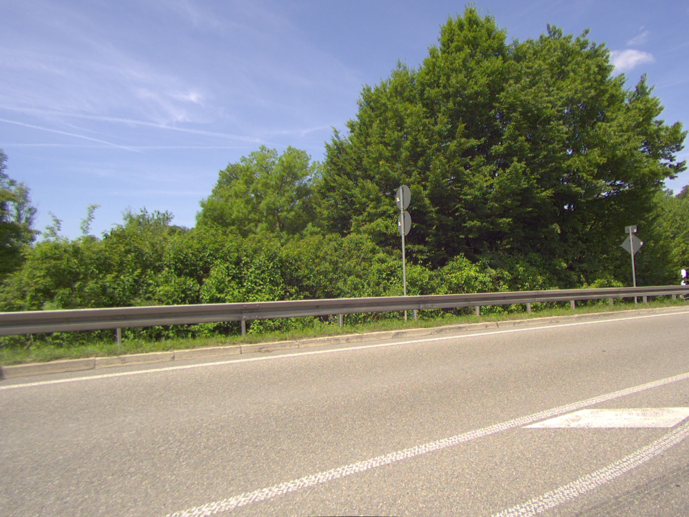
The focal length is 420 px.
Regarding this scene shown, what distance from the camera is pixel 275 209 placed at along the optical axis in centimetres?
2567

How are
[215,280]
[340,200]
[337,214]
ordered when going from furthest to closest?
[337,214] → [340,200] → [215,280]

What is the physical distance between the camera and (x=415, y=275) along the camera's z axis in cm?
1275

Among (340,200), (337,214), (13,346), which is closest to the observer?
(13,346)

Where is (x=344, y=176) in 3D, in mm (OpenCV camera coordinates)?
(-1, -2712, 14697)

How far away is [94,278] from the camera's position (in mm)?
8573

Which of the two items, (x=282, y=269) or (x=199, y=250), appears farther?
(x=282, y=269)

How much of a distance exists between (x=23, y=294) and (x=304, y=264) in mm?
6198

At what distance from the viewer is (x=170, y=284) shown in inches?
371

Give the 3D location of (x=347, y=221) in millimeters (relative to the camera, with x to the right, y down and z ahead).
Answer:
(150, -1463, 17588)

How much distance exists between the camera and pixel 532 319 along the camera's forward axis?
34.6ft

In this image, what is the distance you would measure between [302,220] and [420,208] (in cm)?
1515

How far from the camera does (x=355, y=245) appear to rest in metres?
13.2

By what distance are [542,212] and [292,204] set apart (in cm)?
1464

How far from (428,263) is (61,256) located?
10600mm

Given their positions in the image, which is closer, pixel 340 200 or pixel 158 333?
pixel 158 333

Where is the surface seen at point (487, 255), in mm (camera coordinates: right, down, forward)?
(5090, -108, 14888)

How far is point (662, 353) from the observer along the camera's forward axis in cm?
702

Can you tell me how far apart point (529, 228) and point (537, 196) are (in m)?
1.66

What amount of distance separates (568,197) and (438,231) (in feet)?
23.5

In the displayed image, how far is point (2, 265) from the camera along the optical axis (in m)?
8.68

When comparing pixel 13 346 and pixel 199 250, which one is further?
pixel 199 250

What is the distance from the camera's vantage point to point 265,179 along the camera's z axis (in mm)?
25970
